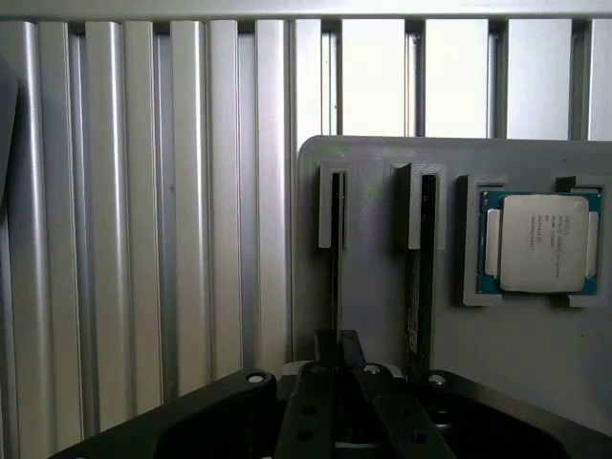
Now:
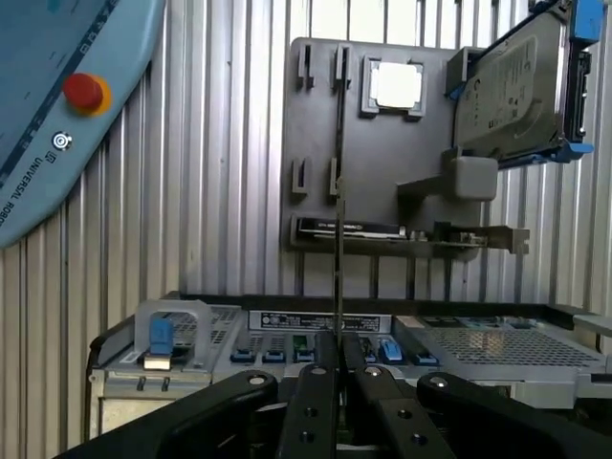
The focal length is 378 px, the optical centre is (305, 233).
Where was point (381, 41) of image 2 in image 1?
[492, 131]
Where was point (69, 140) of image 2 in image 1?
out of view
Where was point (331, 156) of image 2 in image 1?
hidden
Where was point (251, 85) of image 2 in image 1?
[219, 242]
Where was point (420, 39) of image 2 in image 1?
[576, 121]
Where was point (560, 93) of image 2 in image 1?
out of view
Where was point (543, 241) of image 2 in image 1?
out of view
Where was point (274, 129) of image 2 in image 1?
[271, 332]
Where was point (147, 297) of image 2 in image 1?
out of view
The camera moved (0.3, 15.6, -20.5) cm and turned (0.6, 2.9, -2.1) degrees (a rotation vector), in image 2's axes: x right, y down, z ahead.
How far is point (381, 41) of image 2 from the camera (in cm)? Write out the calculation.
Same point in image 1: (492, 131)
Lens distortion: small
Corrected for the turn = (492, 131) rotated by (-0.6, -2.9, 2.1) degrees = (472, 144)
Disparity in y = 144 - 41 = 103 px
Pixels from centre = 144 - 233 = -89 px
Depth = (focal length × move down - pixels from centre × move ahead) / disparity = (378 × 15.6 - (-89) × (-20.5)) / 103 = (5896.8 - 1824.5) / 103 = 4072.3 / 103 = 39.5 cm
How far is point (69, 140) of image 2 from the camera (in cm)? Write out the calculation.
Same point in image 1: out of view, so can't triangulate
Depth ≈ 34.0 cm
